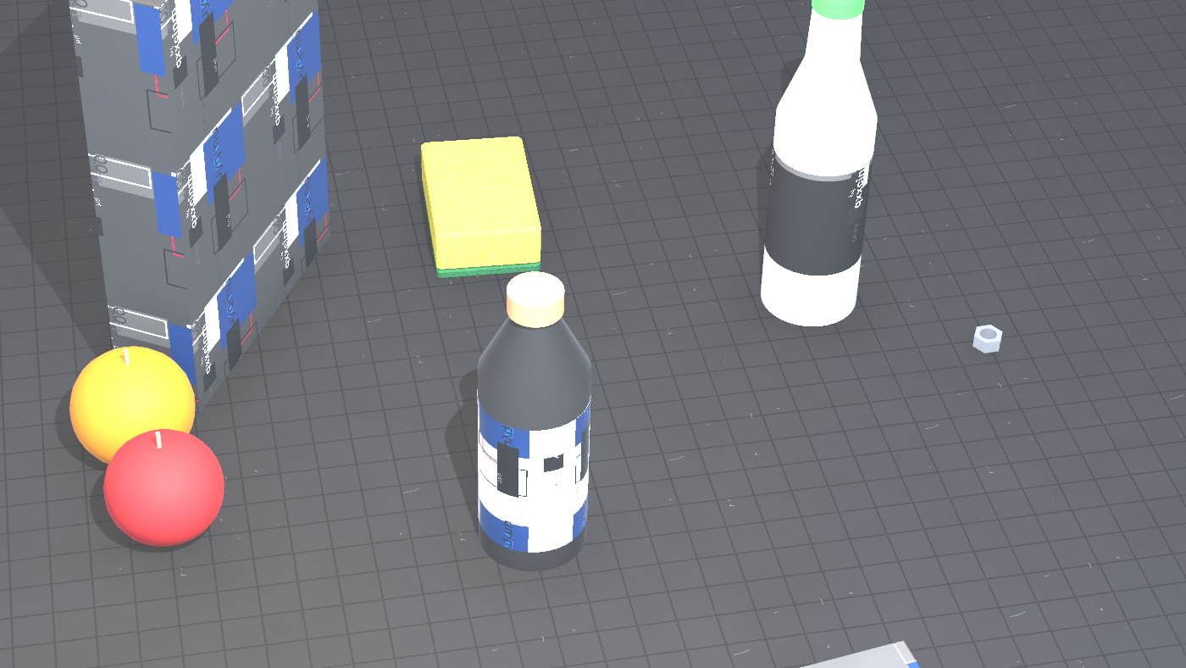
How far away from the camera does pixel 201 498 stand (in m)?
1.37

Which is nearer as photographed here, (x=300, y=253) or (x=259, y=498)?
(x=259, y=498)

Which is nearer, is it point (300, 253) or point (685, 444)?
point (685, 444)

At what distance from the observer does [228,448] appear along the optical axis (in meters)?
1.46

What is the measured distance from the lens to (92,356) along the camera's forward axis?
152.3 centimetres

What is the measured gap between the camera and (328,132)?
1708 mm

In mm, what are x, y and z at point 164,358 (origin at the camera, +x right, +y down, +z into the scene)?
(-243, 14, 1434)

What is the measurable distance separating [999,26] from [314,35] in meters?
0.56

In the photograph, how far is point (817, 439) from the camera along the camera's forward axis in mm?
1482

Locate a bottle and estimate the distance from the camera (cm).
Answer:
[534, 431], 132.6 cm

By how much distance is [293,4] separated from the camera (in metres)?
1.47

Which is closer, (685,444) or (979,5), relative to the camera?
(685,444)

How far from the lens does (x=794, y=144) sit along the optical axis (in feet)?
4.87

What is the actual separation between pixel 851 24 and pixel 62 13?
2.129 ft

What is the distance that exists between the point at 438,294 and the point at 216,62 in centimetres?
25.1

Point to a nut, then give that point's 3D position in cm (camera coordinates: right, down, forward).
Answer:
(987, 338), at (24.3, 0.3, 155.6)

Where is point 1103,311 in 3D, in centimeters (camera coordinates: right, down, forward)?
(32.0, -1.4, 158.0)

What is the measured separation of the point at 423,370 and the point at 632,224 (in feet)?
0.64

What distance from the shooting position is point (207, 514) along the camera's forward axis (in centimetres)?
137.9
